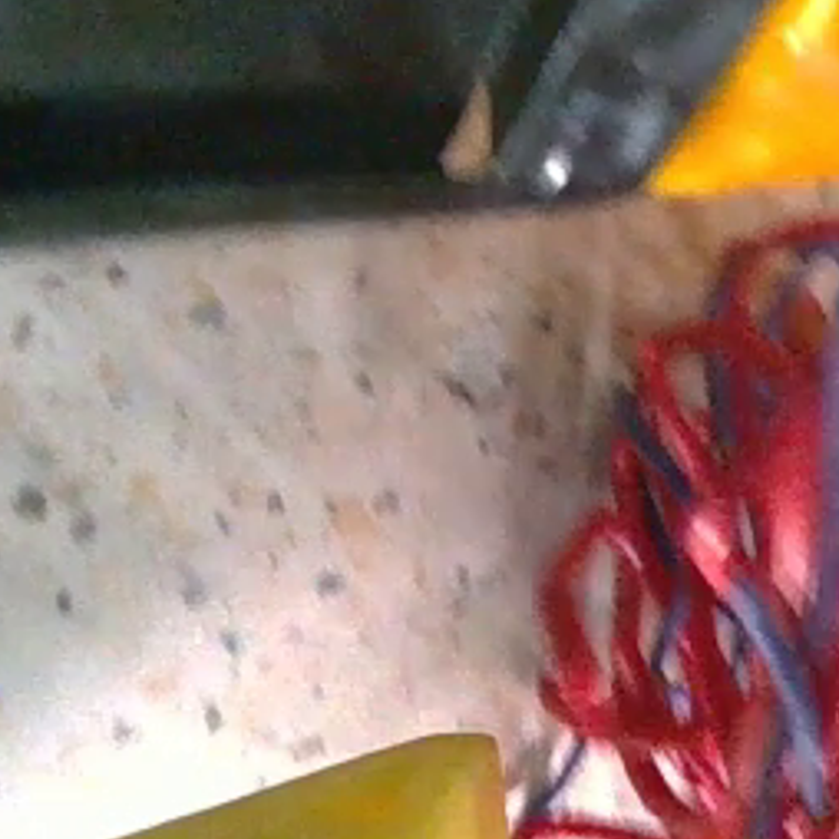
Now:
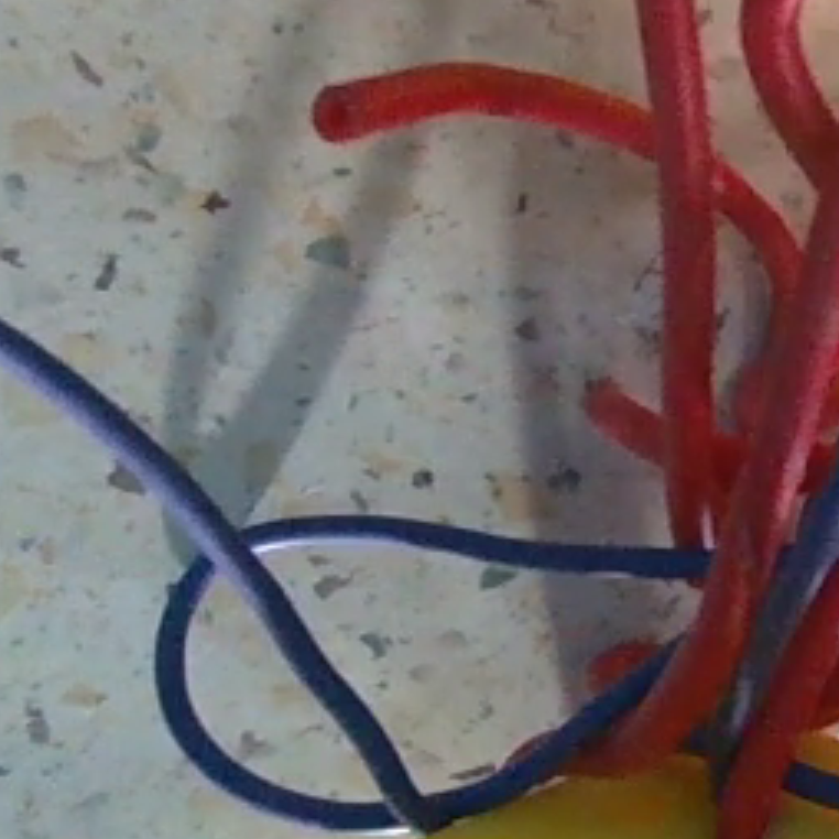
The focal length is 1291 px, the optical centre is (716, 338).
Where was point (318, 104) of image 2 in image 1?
moved
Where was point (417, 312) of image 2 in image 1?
[278, 364]
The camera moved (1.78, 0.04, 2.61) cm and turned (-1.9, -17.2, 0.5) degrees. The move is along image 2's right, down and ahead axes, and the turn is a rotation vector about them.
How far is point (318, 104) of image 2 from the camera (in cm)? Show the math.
Match in image 1: it moved, so can't triangulate
Estimated depth ≈ 8.5 cm
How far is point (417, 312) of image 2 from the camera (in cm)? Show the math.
Match in image 1: (278, 364)
Lens distortion: small
Without the rotation = (278, 364) rotated by (1.9, 17.2, -0.5) degrees = (681, 323)
Disparity in x = 681 - 417 = 264 px
Pixels from centre = 681 - 716 = -35 px
Depth = (focal length * move right - pixels from centre * move ahead) / disparity = (1291 * 1.78 - (-35) * 2.61) / 264 = (2297.98 - (-91.35)) / 264 = 2389.33 / 264 = 9.1 cm
